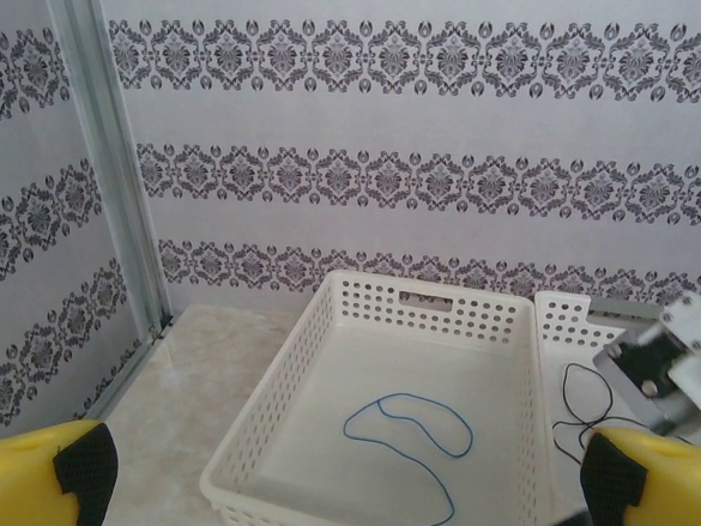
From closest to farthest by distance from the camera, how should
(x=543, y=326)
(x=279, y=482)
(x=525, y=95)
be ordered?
1. (x=279, y=482)
2. (x=525, y=95)
3. (x=543, y=326)

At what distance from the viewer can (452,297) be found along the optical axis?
582mm

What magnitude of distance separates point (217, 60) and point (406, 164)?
240 millimetres

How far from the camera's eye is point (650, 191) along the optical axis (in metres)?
0.53

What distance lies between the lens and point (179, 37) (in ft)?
1.68

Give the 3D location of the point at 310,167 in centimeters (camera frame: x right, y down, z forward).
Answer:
(-4.8, -11.5, 56.8)

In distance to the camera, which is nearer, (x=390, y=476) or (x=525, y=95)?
(x=390, y=476)

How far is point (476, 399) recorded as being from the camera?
0.53 metres

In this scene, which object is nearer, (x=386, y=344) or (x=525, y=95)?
(x=525, y=95)

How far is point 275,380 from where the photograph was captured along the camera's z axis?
1.504ft

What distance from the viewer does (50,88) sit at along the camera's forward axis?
19.03 inches

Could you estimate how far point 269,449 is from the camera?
460 mm

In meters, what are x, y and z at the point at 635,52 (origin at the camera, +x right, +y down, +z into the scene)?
(0.280, -0.207, 0.467)

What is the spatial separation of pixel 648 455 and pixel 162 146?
1.967 feet

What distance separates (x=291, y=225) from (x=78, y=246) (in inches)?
9.93

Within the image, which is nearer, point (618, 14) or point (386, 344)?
point (618, 14)

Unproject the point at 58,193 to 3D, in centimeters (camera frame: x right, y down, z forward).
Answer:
(-31.7, -7.5, 50.5)

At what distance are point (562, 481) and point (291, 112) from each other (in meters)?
0.47

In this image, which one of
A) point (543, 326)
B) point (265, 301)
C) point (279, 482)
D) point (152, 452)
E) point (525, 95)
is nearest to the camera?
point (279, 482)

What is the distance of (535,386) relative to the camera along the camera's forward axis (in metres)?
0.44

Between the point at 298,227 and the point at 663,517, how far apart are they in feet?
1.82

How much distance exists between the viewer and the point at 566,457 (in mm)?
460

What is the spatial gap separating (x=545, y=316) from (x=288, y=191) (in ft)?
1.16
